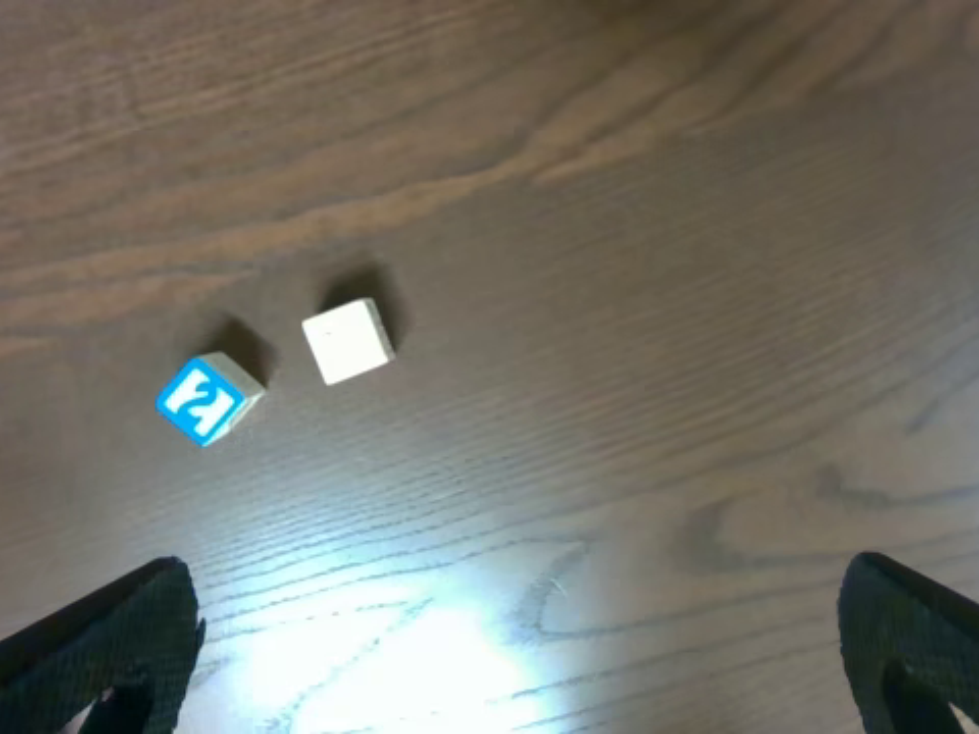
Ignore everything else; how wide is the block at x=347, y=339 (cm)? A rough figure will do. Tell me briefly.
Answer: In reality, the block at x=347, y=339 is 3 cm wide.
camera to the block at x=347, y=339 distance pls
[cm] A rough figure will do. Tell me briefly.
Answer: The block at x=347, y=339 has a depth from the camera of 29 cm.
